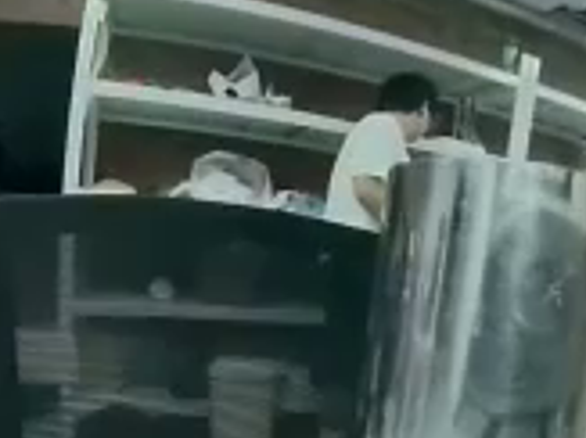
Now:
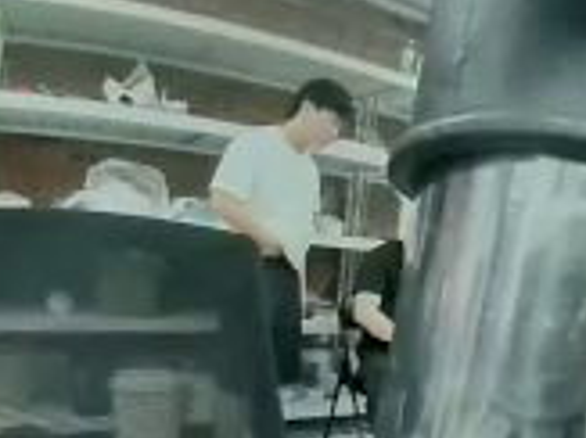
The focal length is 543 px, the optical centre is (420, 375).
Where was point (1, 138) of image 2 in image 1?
[109, 127]
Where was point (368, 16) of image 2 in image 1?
[469, 13]
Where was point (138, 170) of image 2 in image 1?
[242, 162]
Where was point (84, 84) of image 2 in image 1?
[190, 77]
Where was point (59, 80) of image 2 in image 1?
[166, 72]
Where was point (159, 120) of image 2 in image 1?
[263, 113]
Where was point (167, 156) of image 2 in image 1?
[270, 149]
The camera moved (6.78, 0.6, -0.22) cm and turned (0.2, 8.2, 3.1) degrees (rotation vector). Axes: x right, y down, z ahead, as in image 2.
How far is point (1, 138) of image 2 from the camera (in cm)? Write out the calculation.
Same point in image 1: (109, 127)
Lens distortion: too large to triangulate
Estimated depth ~ 207.0 cm
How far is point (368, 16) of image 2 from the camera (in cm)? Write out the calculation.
Same point in image 1: (469, 13)
Lens distortion: too large to triangulate
Estimated depth ~ 306.0 cm
